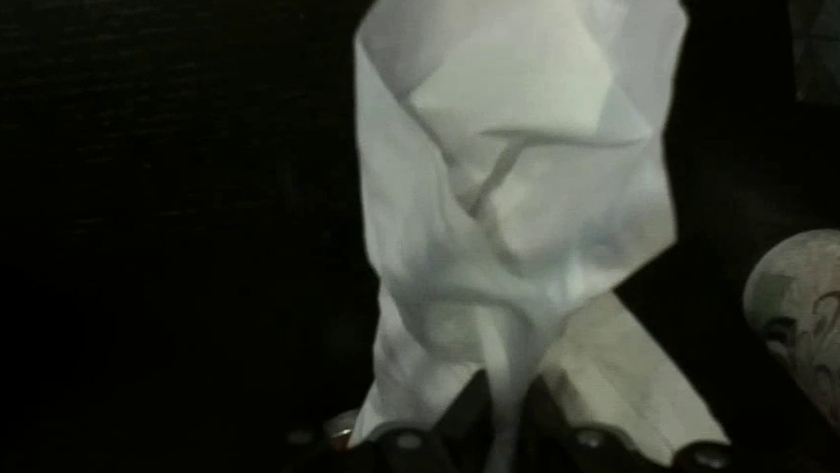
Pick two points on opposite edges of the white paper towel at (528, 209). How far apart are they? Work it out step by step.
True size ≈ 6.0 cm
Opposite edges: (364, 209), (670, 210)
Apparent size = sqrt((670 - 364)^2 + (210 - 209)^2) = 306 px
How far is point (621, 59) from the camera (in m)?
0.13
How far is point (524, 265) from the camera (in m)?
0.14
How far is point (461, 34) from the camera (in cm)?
12.7
